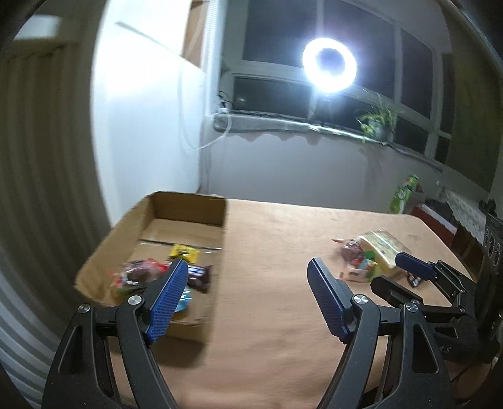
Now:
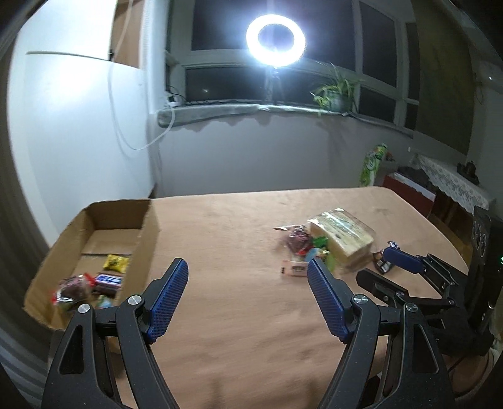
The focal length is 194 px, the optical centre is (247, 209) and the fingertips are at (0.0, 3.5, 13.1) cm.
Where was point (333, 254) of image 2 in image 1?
[379, 265]
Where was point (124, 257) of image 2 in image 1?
[194, 248]
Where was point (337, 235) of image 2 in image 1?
[382, 250]
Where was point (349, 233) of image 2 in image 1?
[392, 250]
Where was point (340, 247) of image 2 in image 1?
[385, 261]
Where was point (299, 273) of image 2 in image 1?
[353, 278]
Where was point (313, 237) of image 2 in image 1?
[364, 250]
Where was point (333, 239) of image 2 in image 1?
[379, 254]
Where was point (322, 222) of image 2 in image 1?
[370, 239]
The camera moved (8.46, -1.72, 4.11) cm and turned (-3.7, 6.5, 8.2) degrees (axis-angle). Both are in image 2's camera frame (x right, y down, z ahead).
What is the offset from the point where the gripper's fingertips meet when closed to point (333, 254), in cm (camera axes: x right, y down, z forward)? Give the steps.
Match in image 1: (379, 265)
Lens distortion: too large to triangulate
Estimated depth ≈ 27.4 cm
Right of the camera ≈ 13.5 cm
Down from the camera ≈ 7.1 cm
From the fingertips = (right, down, depth) − fingertips = (13.5, 7.1, 27.4) − (0.0, 3.5, 13.1) = (13.5, 3.6, 14.3) cm
Between the fingers? no
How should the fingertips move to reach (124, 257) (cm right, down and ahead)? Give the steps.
Match in image 1: (194, 248)
Lens distortion: too large to triangulate
Estimated depth ≈ 26.4 cm
Right of the camera ≈ -20.1 cm
Down from the camera ≈ 7.9 cm
From the fingertips = (right, down, depth) − fingertips = (-20.1, 7.9, 26.4) − (0.0, 3.5, 13.1) = (-20.1, 4.4, 13.3) cm
Between the fingers? no
